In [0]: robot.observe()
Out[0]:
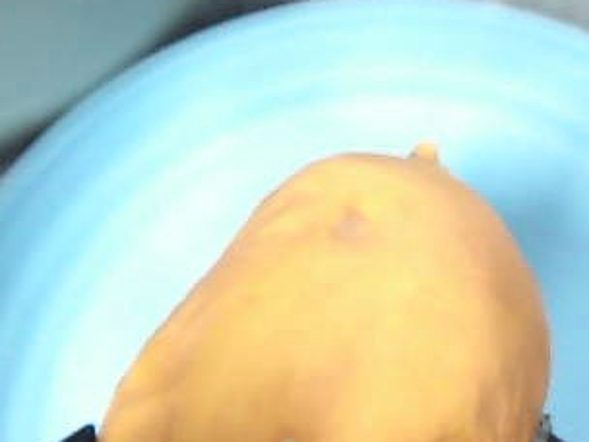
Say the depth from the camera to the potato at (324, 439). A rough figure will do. 98 millimetres
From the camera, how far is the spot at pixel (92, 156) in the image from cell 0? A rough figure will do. 209 millimetres
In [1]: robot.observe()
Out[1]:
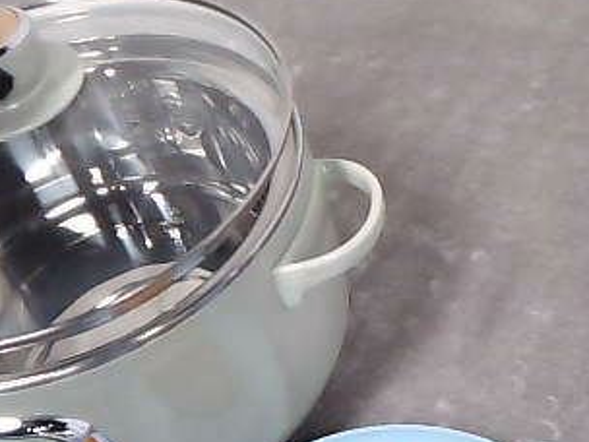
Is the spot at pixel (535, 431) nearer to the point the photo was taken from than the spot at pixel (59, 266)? Yes
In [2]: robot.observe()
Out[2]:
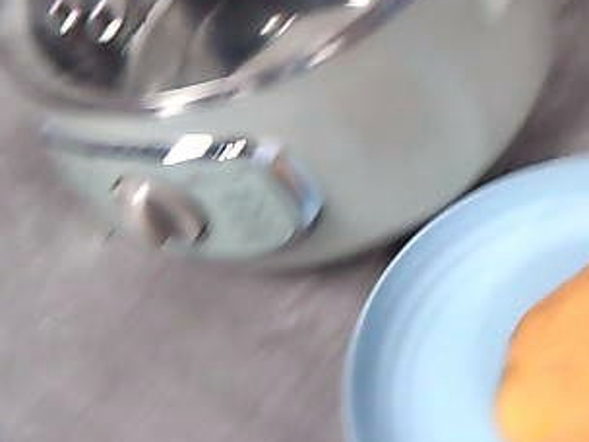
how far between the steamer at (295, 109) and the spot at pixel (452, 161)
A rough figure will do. 83 millimetres
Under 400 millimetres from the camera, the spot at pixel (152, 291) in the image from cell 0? Yes
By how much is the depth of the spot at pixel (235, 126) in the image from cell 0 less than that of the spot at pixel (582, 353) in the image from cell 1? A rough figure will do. 227 millimetres
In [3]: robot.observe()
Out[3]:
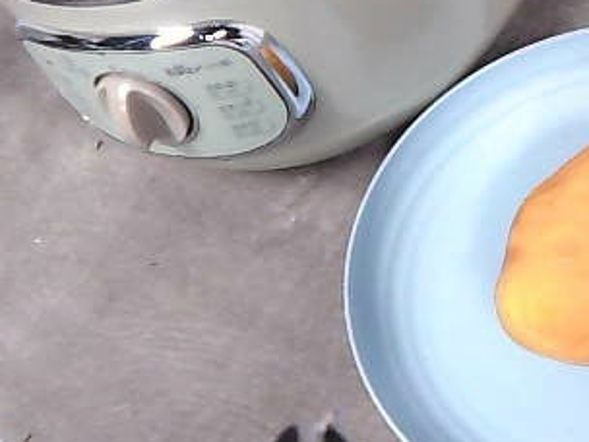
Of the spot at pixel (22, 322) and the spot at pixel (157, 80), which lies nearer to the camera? The spot at pixel (157, 80)
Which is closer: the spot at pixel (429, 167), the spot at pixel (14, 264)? The spot at pixel (429, 167)
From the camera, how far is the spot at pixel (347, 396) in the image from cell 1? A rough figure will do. 452 millimetres
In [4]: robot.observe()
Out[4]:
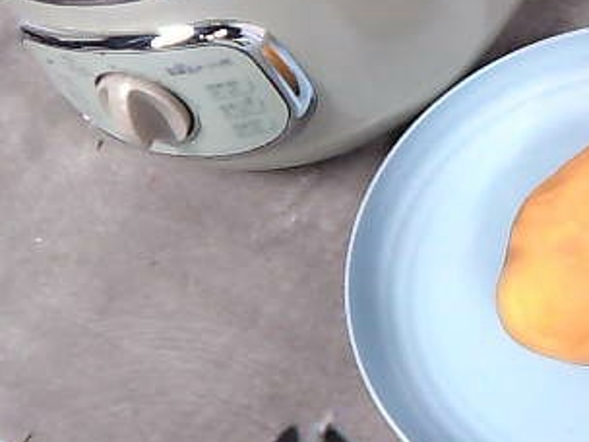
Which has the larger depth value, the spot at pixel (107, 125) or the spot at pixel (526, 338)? The spot at pixel (107, 125)
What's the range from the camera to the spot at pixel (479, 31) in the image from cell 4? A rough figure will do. 359 millimetres
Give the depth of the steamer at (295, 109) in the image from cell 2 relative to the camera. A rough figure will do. 319 millimetres
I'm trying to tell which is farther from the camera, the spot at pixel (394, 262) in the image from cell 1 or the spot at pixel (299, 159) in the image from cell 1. The spot at pixel (394, 262) in the image from cell 1
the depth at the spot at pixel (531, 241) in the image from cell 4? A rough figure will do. 290 millimetres
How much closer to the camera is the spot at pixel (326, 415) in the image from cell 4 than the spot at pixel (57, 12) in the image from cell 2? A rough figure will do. 71 millimetres
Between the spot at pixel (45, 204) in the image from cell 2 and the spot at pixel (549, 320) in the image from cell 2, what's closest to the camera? The spot at pixel (549, 320) in the image from cell 2
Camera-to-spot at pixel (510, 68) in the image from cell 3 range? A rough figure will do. 364 millimetres
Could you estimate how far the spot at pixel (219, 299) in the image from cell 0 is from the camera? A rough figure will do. 111 millimetres
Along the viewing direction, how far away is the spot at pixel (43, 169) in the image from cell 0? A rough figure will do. 206 millimetres
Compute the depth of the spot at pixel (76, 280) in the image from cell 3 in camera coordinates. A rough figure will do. 434 millimetres
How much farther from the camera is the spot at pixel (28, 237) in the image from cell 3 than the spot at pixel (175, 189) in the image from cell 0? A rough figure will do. 245 millimetres
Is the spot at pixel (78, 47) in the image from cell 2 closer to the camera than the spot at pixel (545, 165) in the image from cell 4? No
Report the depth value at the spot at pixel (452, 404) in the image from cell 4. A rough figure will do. 327 millimetres
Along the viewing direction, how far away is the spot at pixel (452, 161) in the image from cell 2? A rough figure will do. 367 millimetres
